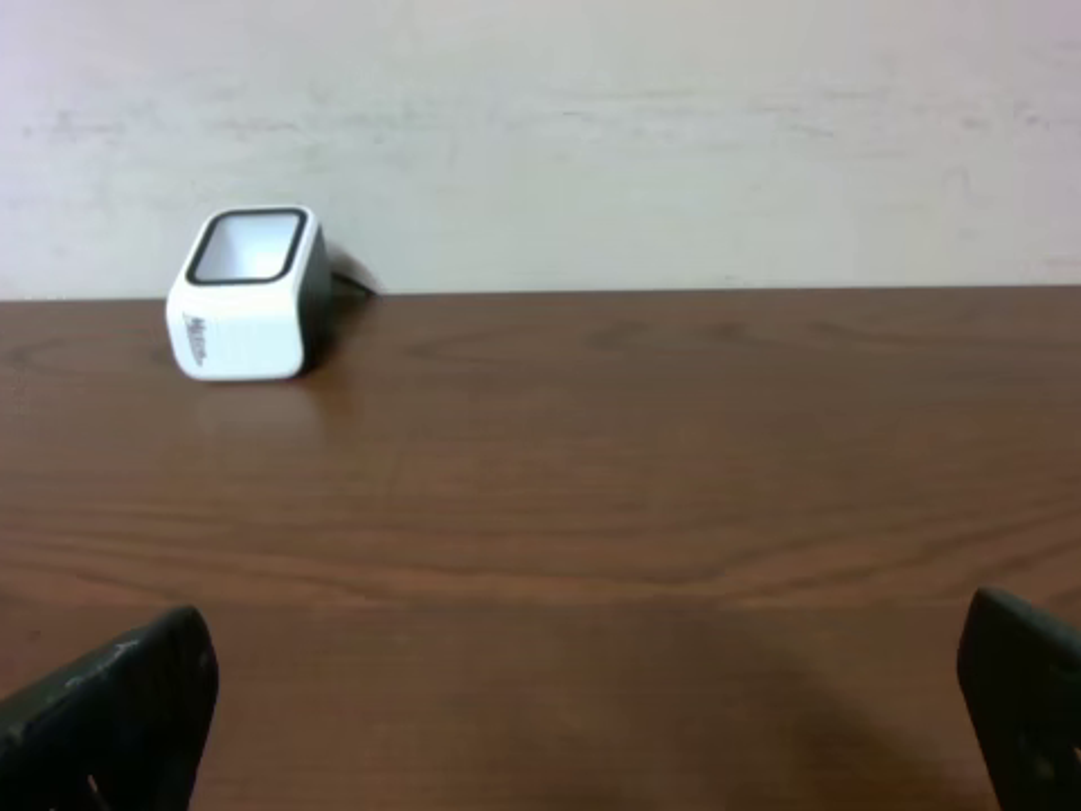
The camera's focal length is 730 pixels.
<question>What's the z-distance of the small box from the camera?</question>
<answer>17.9 in</answer>
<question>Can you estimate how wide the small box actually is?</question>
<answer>4.0 in</answer>
